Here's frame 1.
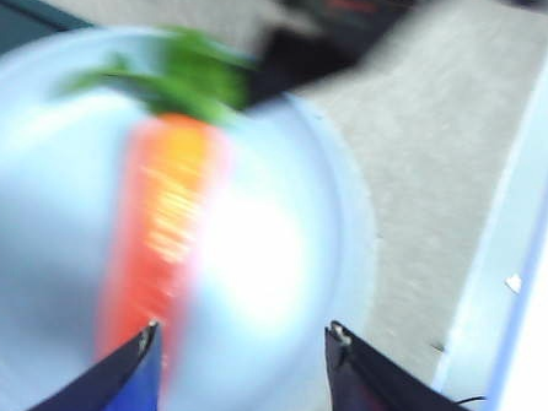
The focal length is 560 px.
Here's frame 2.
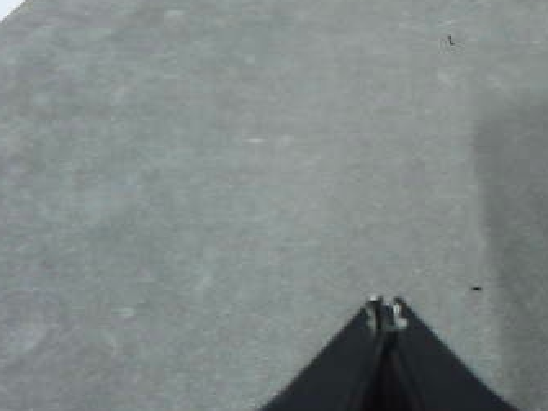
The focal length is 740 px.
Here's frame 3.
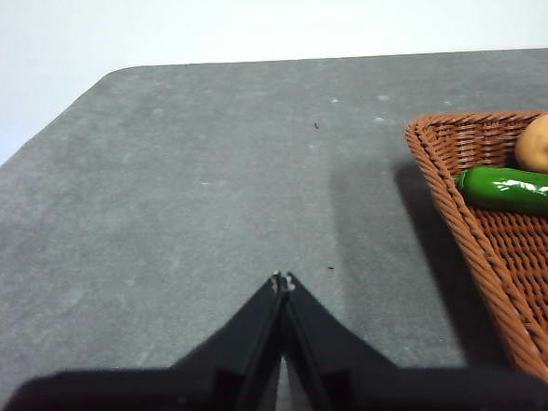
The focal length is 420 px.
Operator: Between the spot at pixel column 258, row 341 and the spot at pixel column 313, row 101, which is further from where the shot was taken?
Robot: the spot at pixel column 313, row 101
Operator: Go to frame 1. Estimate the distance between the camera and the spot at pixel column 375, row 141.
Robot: 36.9 centimetres
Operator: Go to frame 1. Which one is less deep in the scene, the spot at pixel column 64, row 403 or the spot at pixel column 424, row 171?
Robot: the spot at pixel column 64, row 403
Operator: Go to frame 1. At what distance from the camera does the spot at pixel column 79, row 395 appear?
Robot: 9.2 centimetres
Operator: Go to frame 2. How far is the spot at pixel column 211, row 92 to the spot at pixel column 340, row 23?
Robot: 12.5 centimetres
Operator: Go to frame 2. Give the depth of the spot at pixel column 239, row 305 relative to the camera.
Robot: 31.1 centimetres
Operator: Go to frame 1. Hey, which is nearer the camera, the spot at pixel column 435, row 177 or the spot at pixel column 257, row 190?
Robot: the spot at pixel column 257, row 190
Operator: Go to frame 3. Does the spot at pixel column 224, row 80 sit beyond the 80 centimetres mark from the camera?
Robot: no
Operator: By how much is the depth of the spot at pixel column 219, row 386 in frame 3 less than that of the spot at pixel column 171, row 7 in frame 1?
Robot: 32.9 centimetres
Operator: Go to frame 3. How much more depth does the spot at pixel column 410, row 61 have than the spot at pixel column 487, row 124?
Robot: 33.7 centimetres
